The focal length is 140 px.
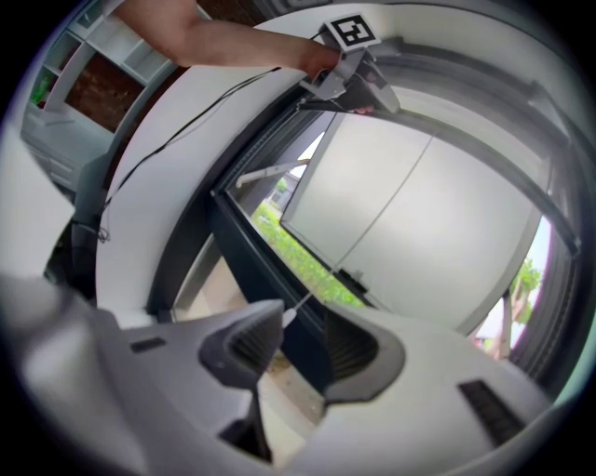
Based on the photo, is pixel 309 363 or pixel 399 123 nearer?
pixel 309 363

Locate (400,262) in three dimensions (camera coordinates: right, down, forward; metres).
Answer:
(0.306, 0.088, 0.371)

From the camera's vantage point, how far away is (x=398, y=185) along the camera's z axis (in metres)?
0.381

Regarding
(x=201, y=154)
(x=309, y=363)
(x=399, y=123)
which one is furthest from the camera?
(x=201, y=154)

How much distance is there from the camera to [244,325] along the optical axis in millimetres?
69

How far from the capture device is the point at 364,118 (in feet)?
1.410

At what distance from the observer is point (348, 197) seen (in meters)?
0.483

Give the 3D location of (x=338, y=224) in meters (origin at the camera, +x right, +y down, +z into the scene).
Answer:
(0.139, -0.035, 0.505)

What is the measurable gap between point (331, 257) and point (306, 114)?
534 mm

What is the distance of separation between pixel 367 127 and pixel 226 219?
577 mm

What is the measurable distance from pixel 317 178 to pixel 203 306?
3.318 feet

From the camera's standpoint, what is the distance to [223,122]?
31.5cm

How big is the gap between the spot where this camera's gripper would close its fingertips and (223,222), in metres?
0.284

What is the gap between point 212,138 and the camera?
1.074 feet

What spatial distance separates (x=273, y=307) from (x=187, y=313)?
2.994 feet

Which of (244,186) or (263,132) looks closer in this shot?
(263,132)

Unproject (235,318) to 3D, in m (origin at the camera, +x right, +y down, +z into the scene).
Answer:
(-0.039, 0.050, 0.071)

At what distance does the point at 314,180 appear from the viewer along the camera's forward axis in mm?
573

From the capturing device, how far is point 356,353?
0.217 ft

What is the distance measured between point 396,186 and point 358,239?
0.215 metres

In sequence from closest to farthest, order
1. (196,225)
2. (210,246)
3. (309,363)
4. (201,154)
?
(309,363) → (201,154) → (196,225) → (210,246)

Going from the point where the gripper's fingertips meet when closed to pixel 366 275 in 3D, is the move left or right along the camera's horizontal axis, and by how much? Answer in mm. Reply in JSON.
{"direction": "right", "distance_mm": 225}

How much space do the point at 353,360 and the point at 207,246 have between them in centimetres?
58.4

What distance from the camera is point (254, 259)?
0.228 m

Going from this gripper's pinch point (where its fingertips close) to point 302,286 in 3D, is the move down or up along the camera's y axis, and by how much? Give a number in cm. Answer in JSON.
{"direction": "down", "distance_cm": 2.6}

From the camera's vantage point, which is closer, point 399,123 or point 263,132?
point 399,123

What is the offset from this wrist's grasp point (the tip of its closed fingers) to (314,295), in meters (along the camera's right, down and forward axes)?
(0.026, 0.035, 0.084)
